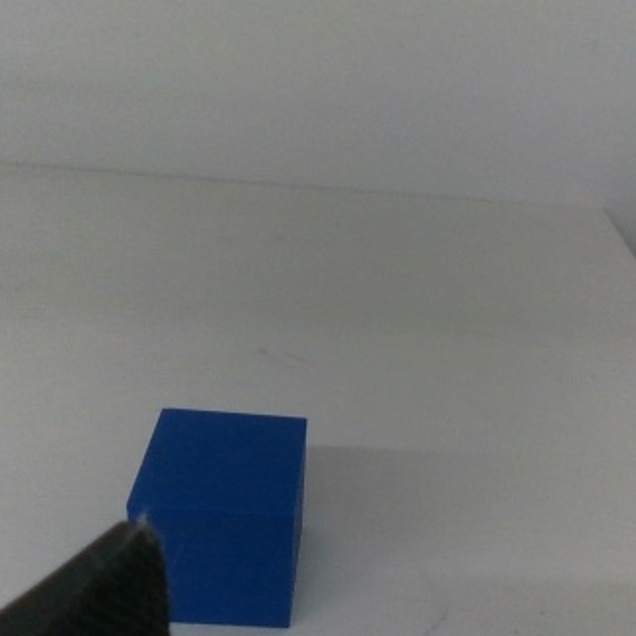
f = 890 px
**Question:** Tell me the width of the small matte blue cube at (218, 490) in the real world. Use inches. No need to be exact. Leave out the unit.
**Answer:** 2

